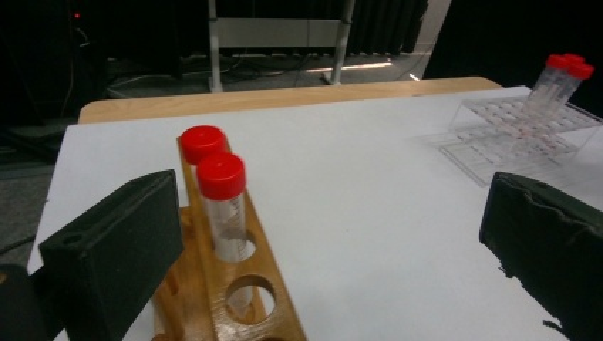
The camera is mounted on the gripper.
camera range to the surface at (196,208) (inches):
6.8
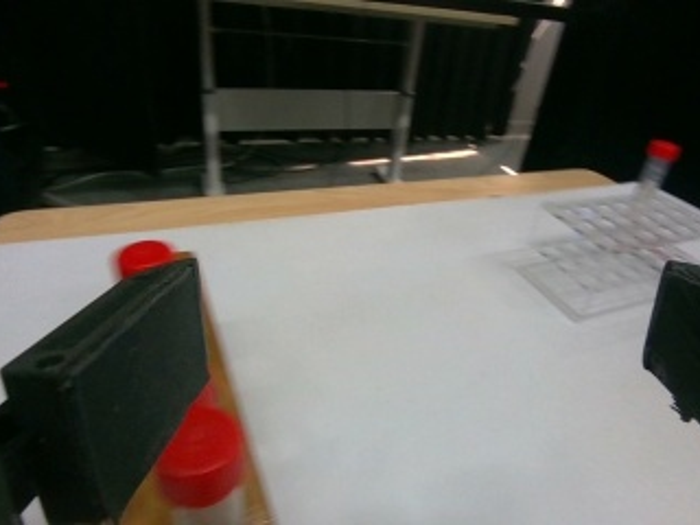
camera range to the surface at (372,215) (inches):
19.7
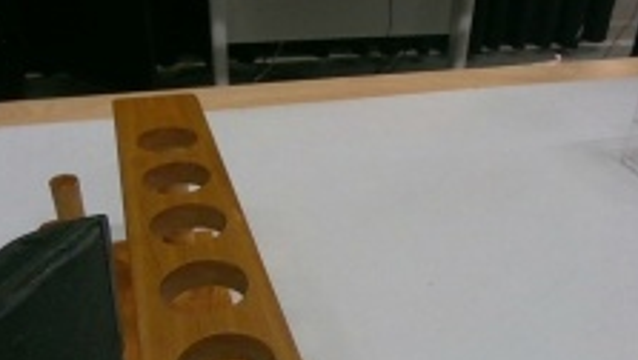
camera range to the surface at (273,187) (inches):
14.8
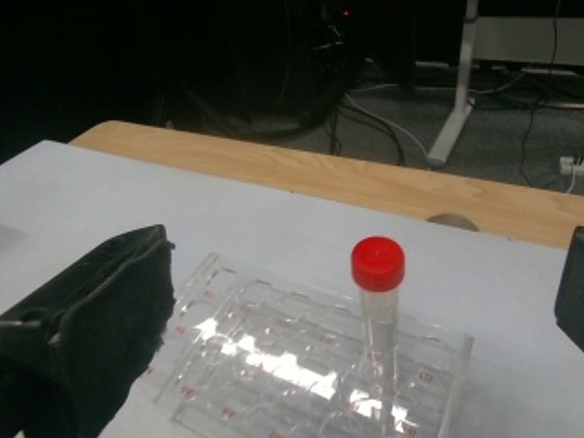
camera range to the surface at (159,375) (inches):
7.7
